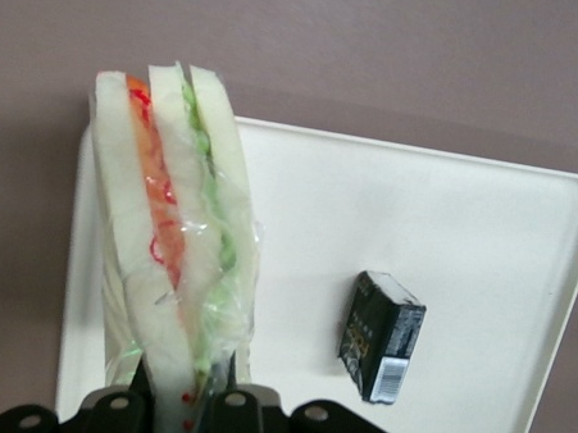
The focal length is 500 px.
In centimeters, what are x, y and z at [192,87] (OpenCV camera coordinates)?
(-3.1, -4.1, 15.5)

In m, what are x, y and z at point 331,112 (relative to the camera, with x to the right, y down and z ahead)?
(0.028, -0.070, 0.332)

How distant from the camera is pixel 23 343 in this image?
12.76 inches

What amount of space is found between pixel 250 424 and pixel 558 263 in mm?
380

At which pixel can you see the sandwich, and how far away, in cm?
(176,267), 13.4 cm

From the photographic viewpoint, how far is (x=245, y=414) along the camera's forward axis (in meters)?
0.113

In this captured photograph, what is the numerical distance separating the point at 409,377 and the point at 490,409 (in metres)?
0.088

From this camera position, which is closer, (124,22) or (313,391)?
(124,22)

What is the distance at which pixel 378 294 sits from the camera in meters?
0.346

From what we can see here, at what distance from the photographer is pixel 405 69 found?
33.6 centimetres

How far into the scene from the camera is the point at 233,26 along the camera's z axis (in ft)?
0.984

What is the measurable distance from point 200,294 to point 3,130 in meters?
0.221

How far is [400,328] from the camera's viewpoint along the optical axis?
1.091 feet

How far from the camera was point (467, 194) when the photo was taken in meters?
0.376

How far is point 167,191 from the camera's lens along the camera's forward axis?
5.43 inches

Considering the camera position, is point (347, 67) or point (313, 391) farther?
point (313, 391)

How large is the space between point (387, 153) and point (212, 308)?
0.794 feet

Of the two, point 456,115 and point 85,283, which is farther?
point 456,115
